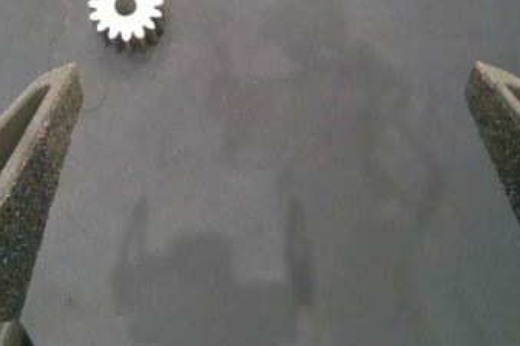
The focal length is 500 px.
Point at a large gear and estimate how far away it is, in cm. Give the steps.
Location: (125, 16)
Edges: (90, 14), (159, 9)
Span in pixels = √((159 − 90)² + (14 − 9)²) = 69 px
Physical span ≈ 4.8 cm
Distance from the camera = focal length × physical span / span in pixels = 500 × 4.8 / 69 = 34.8 cm
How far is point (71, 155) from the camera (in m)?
0.347
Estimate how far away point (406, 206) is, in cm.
35.3
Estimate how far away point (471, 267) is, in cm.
34.5
